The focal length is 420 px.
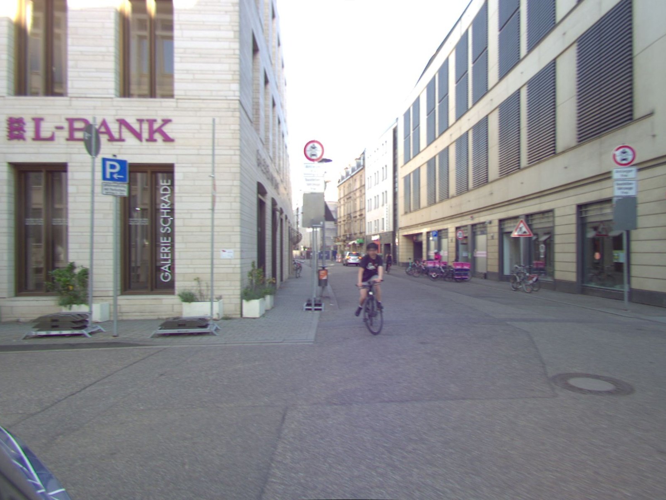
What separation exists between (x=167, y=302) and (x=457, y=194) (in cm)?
2488

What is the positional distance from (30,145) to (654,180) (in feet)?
54.5

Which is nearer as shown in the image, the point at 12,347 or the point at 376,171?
the point at 12,347

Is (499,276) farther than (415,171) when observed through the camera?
No

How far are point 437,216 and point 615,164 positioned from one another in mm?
21140

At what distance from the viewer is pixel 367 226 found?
206 feet

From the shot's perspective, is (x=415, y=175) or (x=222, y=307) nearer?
(x=222, y=307)

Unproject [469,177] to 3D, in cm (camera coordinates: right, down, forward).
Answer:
(935, -480, 2792)

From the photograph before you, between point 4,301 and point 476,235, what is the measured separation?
24.6 metres

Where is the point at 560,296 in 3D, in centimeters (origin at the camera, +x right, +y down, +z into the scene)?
(867, 173, 1540)

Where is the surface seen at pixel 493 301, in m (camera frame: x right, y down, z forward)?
(5.23, 1.64, 13.27)

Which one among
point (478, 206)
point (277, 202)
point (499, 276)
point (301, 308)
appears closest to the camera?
point (301, 308)

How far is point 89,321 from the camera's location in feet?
26.3

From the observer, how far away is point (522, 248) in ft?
73.9

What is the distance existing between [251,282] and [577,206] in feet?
43.0

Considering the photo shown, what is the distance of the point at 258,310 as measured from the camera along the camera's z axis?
31.9 ft

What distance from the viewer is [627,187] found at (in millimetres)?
11081

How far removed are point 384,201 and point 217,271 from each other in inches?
1791

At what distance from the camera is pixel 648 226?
480 inches

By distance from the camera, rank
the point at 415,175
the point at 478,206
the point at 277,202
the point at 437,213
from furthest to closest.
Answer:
the point at 415,175
the point at 437,213
the point at 478,206
the point at 277,202

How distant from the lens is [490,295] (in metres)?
16.0

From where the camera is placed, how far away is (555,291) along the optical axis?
17.7 metres

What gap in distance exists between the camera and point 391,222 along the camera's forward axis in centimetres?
5074
